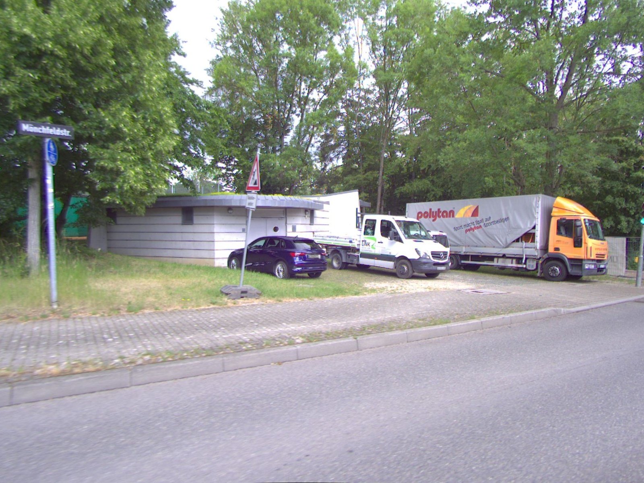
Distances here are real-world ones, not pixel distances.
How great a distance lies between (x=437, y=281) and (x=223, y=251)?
9.34 meters

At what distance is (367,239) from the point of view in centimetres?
1604

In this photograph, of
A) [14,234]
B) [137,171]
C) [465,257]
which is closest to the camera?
[137,171]

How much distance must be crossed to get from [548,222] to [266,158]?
1999cm

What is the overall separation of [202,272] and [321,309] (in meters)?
4.39

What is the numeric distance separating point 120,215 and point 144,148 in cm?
1222

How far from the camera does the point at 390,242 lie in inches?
598

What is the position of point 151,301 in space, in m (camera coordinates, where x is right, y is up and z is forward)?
(-3.05, -1.04, 6.97)

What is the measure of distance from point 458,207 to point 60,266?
1728 centimetres

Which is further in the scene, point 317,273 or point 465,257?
point 465,257

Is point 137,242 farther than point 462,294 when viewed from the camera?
Yes

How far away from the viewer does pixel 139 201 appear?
1012 centimetres

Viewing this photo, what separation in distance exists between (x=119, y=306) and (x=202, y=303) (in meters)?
1.43

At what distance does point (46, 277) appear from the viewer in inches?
283

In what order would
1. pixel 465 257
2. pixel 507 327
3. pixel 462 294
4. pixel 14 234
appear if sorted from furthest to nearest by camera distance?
pixel 465 257 → pixel 14 234 → pixel 462 294 → pixel 507 327

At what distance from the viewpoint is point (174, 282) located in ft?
28.4

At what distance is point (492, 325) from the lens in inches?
291

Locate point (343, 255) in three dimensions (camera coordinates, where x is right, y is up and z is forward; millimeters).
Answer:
(923, -583, 17168)

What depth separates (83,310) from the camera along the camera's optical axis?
6319mm

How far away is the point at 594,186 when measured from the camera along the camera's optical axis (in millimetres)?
26738

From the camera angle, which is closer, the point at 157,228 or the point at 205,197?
the point at 205,197

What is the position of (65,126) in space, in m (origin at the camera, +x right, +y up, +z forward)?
(-4.22, 1.81, 6.37)

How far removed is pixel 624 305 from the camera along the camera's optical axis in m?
10.6
